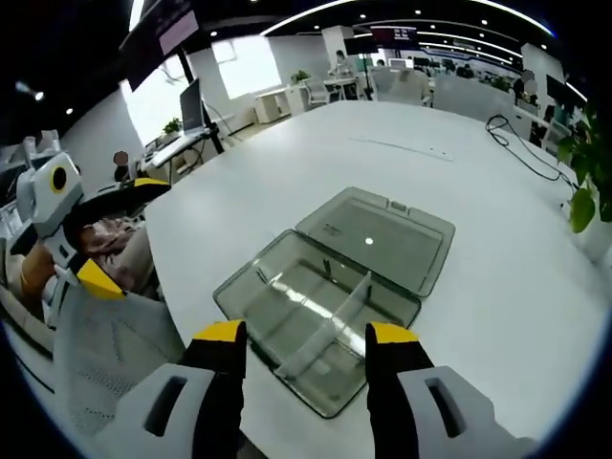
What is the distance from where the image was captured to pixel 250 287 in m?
0.21

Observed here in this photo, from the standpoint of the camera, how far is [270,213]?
338 mm

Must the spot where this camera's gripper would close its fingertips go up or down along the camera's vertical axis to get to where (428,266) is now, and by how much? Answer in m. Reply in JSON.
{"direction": "up", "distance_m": 0.030}

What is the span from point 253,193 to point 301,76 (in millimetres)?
4150

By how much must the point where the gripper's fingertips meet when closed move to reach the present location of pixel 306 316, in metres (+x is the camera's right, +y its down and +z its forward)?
(-0.004, 0.024, 0.072)

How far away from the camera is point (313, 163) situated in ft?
1.46

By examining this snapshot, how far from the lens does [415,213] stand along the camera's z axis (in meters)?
0.23

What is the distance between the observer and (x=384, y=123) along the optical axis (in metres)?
0.57

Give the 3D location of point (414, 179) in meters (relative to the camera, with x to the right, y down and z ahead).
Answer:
(0.198, -0.100, 0.324)

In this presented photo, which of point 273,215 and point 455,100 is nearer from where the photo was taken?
point 273,215

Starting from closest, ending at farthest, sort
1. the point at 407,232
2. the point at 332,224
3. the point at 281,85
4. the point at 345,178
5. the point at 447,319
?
1. the point at 447,319
2. the point at 407,232
3. the point at 332,224
4. the point at 345,178
5. the point at 281,85

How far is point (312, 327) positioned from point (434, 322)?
12.5 cm

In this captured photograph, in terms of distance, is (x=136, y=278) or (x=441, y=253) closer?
(x=441, y=253)

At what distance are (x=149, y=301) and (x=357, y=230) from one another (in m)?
0.32

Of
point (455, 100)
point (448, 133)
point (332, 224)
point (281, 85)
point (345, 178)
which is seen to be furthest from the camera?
point (281, 85)

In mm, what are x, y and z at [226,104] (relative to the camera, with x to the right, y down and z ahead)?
(-1899, -3055, 3795)

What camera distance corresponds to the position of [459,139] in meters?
0.43

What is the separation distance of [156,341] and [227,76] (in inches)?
209.89

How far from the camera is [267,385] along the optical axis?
0.494 feet

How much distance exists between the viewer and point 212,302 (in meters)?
0.23

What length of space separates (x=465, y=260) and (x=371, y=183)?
0.686 feet

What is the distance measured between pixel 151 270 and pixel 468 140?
1.35 metres

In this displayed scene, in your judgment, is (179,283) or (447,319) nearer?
(447,319)

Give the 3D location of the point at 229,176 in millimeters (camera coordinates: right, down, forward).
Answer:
(-208, -156, 507)

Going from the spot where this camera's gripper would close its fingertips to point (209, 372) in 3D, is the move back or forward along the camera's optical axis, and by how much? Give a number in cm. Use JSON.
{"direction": "back", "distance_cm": 7.2}

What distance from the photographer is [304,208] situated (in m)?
0.33

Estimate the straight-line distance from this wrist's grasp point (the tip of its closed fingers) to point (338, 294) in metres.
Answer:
0.09
